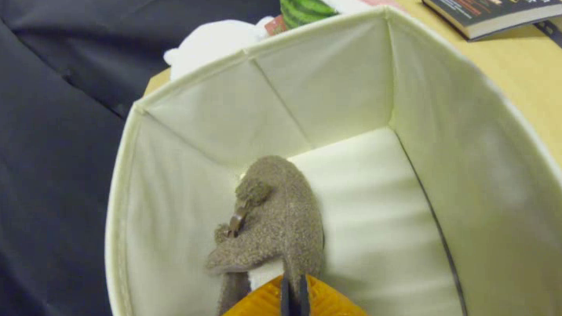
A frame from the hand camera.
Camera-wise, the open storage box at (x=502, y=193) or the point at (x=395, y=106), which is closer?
the open storage box at (x=502, y=193)
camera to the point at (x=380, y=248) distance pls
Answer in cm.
roughly 19.7 cm
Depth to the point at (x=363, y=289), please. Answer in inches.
roughly 7.2 in
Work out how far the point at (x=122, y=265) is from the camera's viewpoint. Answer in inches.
roughly 4.0 in
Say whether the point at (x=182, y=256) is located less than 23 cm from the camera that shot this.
yes
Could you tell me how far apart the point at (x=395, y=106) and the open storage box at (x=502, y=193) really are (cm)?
roughly 14.6 cm
